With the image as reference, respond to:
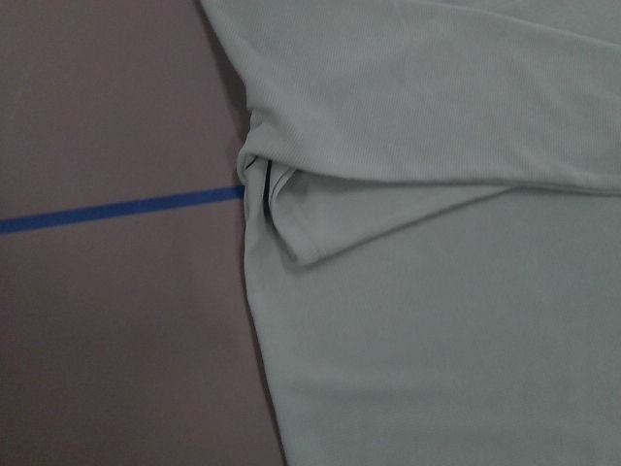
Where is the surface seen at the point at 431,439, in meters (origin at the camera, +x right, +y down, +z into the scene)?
(0.076, 0.128, 0.284)

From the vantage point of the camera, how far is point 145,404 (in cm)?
27.3

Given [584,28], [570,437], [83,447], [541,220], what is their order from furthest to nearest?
[584,28] → [541,220] → [570,437] → [83,447]

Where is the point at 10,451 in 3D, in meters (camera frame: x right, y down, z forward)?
(-0.175, 0.126, 0.260)

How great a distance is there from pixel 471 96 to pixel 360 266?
16.3 cm

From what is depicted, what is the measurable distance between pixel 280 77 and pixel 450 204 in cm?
15.7

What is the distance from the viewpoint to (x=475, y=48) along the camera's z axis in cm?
36.6

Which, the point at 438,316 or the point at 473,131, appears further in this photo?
the point at 473,131

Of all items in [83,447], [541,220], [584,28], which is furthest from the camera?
[584,28]

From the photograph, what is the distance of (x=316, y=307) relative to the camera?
29.8cm

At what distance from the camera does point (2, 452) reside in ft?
0.851

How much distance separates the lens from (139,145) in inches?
12.46

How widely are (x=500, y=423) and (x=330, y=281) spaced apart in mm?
142

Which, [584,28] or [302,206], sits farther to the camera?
[584,28]

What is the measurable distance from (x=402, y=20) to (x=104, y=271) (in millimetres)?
296

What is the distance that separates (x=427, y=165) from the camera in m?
0.329

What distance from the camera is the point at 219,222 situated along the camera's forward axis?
0.308m

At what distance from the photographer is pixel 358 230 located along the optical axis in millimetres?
309

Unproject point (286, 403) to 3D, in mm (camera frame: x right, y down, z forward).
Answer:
(-15, 104, 280)

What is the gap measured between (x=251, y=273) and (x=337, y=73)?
16.8 cm

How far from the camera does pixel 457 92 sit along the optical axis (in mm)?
350

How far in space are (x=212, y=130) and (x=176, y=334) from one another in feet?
0.475

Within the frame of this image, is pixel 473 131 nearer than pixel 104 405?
No
